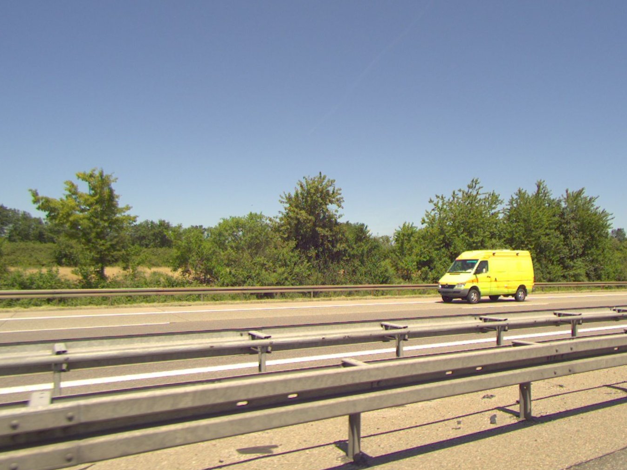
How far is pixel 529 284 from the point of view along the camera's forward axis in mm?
24090

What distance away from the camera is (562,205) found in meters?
41.1

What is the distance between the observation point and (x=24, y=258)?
826 inches

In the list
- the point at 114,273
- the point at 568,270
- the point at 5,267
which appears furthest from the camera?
the point at 568,270

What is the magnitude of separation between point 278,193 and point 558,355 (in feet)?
89.3

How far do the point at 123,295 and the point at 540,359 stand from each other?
22.2 m

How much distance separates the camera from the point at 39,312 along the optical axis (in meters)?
15.8

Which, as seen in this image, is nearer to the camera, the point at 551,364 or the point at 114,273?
the point at 551,364

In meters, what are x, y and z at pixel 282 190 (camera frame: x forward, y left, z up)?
(30.75, 2.07, 2.81)

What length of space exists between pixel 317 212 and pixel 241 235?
4761 millimetres

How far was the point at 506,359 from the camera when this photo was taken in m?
3.69

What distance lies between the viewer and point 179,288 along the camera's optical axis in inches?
837

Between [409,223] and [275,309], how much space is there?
59.7 ft

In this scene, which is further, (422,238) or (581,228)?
(581,228)

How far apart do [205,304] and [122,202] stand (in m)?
9.79

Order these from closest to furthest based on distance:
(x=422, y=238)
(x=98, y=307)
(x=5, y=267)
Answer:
1. (x=98, y=307)
2. (x=5, y=267)
3. (x=422, y=238)

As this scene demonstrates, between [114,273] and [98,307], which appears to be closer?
[98,307]

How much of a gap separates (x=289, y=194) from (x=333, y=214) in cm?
310

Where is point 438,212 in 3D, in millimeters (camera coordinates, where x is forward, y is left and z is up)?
(33752, -9291, 1617)

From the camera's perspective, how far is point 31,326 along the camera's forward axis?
1183 centimetres

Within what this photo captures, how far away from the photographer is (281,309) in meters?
16.4

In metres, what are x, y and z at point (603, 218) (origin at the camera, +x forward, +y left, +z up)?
(41.58, -26.79, 1.44)

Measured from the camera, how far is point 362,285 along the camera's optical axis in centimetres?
2616
